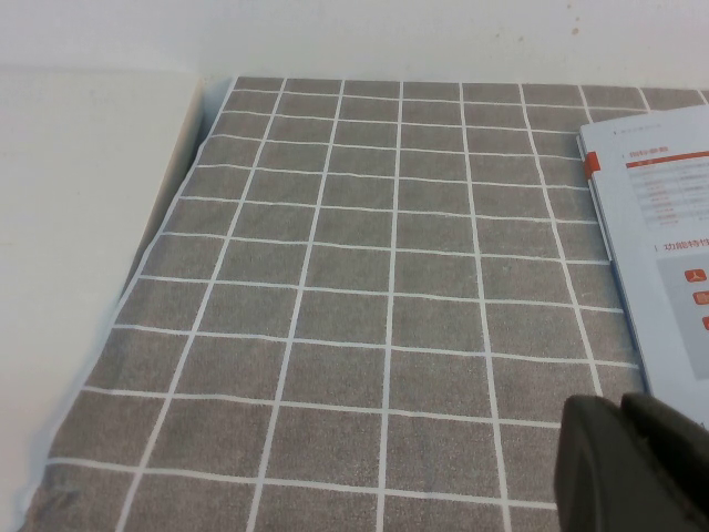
What's the distance from my viewpoint to the point at (504, 298)? Use cm.
Close to 35.6 cm.
Which is the closer of the two, the point at (646, 44) or the point at (423, 360)?
I'd say the point at (423, 360).
How far does the point at (559, 265) lie from the point of view of this shot? Use cm.
I'd say 37.9 cm.
what is distance of the point at (447, 303) to the camera
Use cm.
About 35.3 cm from the camera.
Tell which is farther away: the point at (612, 468) or the point at (140, 316).
The farther one is the point at (140, 316).
